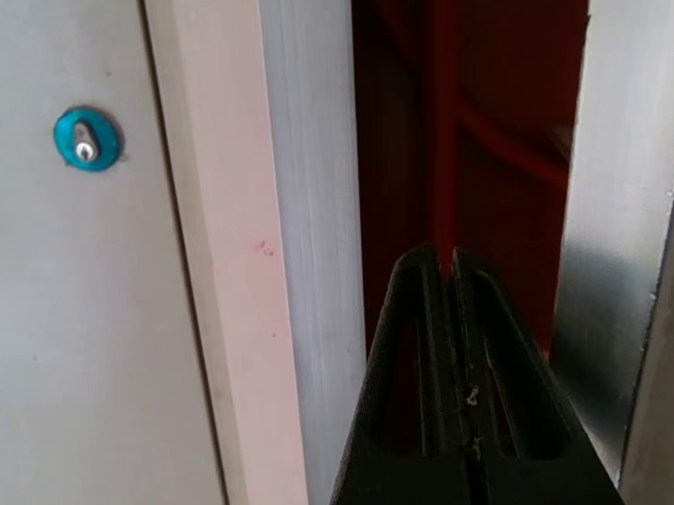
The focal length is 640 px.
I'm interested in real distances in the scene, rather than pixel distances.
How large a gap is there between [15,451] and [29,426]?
0.04 metres

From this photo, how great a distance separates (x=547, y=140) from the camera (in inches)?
17.33

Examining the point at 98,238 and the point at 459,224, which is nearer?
the point at 459,224

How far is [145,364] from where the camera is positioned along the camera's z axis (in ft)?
2.00

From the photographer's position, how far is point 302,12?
252 mm

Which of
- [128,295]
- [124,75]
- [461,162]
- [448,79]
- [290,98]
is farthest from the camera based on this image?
[128,295]

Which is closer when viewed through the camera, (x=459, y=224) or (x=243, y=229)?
(x=459, y=224)

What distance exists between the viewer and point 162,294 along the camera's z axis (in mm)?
580

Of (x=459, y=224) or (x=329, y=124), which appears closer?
(x=329, y=124)

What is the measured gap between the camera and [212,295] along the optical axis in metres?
0.58

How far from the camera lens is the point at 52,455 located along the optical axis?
2.129ft

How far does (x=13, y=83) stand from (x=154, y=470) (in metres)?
0.38

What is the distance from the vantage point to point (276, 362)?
0.57 meters

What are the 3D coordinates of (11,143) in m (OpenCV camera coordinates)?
(-0.254, -0.085, 0.529)

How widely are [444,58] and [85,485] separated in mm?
558

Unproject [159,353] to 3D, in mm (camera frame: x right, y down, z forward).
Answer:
(-162, 94, 604)

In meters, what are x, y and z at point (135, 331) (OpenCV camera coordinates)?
(-0.181, 0.073, 0.595)

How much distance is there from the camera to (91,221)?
1.816ft

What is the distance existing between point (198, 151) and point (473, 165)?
214mm

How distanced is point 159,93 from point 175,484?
390 mm

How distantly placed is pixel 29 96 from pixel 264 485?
0.40 metres

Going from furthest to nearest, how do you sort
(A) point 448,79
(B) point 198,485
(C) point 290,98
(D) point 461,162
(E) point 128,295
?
(B) point 198,485 > (E) point 128,295 > (D) point 461,162 > (A) point 448,79 > (C) point 290,98

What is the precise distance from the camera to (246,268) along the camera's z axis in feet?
1.78
